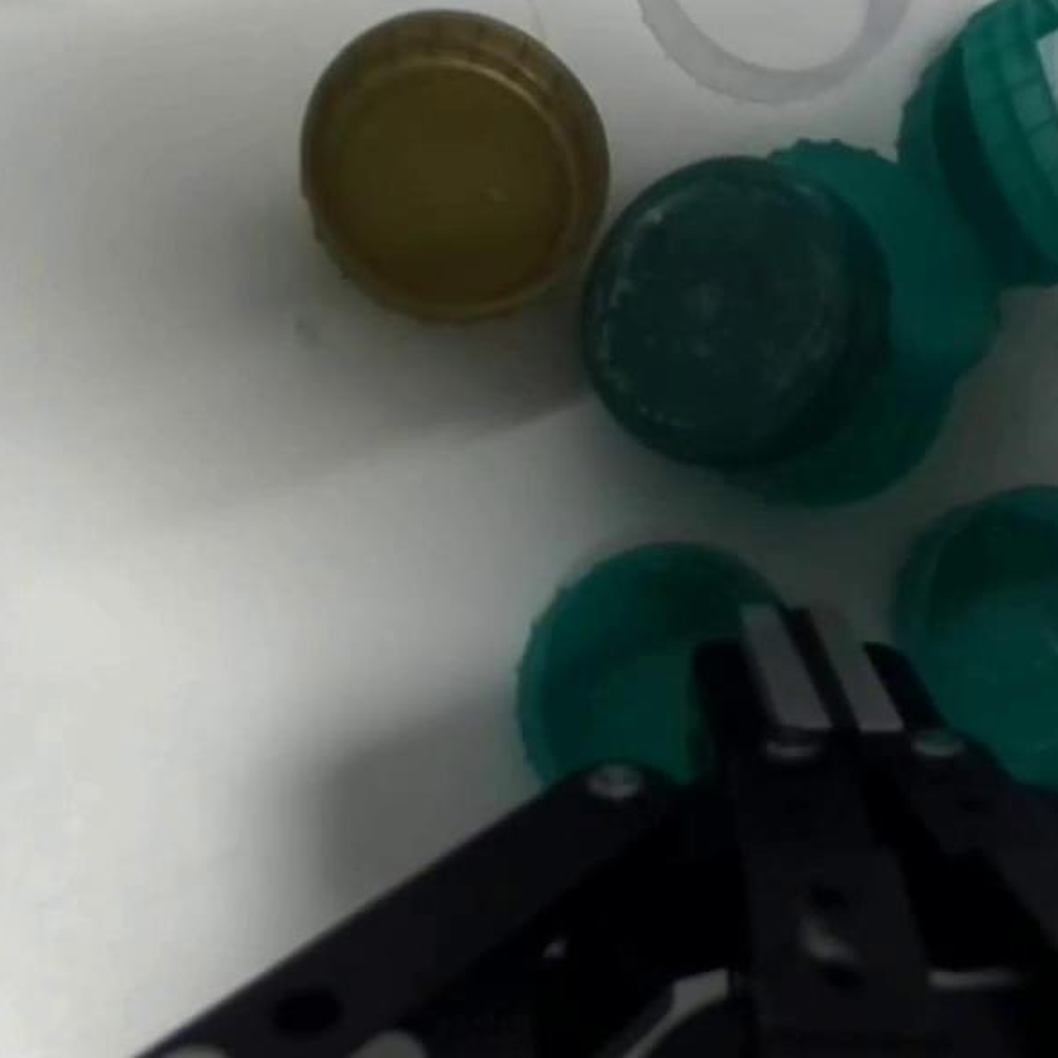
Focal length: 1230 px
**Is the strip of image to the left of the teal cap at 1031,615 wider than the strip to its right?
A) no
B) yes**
B) yes

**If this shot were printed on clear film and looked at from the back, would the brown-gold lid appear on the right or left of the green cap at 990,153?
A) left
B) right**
B) right

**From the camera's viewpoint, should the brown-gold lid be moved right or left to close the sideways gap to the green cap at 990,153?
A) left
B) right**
B) right

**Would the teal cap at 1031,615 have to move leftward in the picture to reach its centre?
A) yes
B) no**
A) yes

